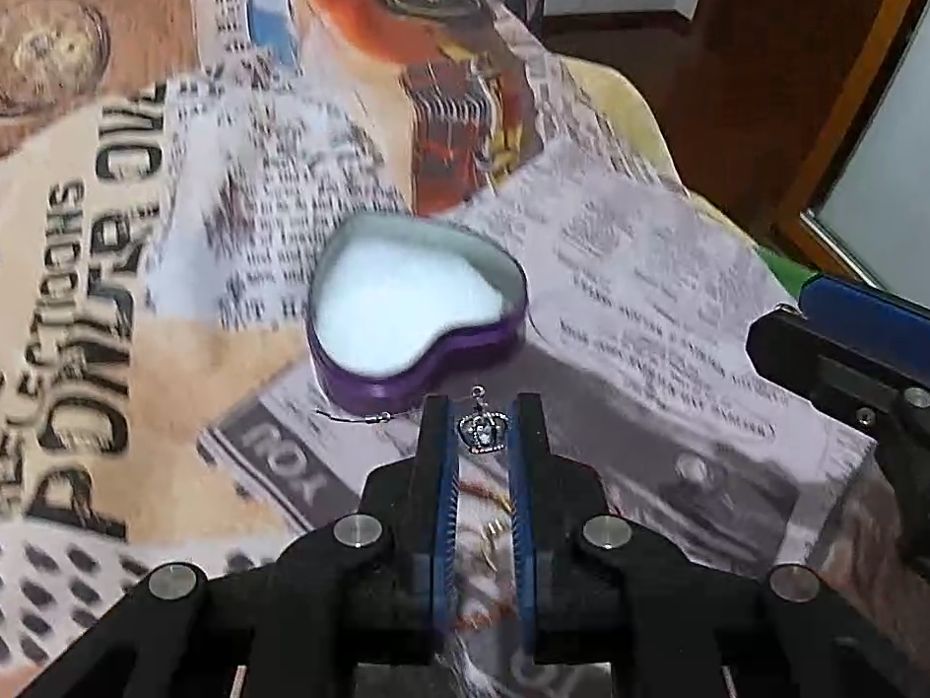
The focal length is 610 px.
How far should the jaws open to grab the heart-shaped purple tin, in millimetres? Reply in plain English. The span of the heart-shaped purple tin from edge to edge is 94 millimeters.
distance from camera to the heart-shaped purple tin, in millimetres? Reply in plain English. Along the camera's viewing axis, the heart-shaped purple tin is 256 millimeters out.
